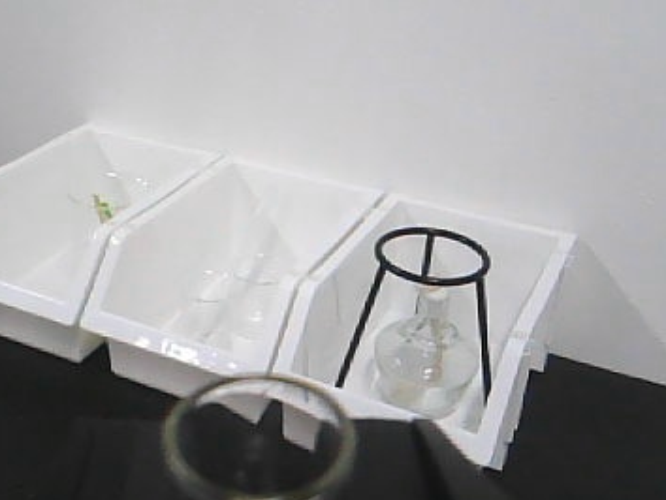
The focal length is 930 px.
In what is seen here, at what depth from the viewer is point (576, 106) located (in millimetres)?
727

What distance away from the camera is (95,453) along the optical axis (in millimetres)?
103

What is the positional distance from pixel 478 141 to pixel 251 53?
0.212 meters

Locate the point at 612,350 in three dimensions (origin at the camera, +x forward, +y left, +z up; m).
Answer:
(0.800, -0.230, -0.083)

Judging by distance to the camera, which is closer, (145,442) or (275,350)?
(145,442)

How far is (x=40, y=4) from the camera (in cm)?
87.5

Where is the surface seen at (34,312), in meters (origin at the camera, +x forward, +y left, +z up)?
(0.704, 0.231, -0.049)

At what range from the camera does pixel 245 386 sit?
109 mm

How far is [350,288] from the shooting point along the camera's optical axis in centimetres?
70.8

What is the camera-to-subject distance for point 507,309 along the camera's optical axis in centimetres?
72.5

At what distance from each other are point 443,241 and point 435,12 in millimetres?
181

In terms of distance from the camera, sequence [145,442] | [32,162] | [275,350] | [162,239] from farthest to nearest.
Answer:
1. [32,162]
2. [162,239]
3. [275,350]
4. [145,442]

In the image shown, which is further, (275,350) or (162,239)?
(162,239)

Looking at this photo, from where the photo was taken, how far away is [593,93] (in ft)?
2.356

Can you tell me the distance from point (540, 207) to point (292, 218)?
0.220 meters

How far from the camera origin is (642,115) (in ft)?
2.339

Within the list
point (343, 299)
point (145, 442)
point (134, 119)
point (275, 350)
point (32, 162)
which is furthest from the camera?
point (134, 119)

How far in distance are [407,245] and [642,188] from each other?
0.605 feet

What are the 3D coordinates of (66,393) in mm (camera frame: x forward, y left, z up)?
(712, 207, -113)

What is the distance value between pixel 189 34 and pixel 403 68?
0.202 metres

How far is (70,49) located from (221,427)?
0.848 m

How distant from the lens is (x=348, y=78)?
787 mm
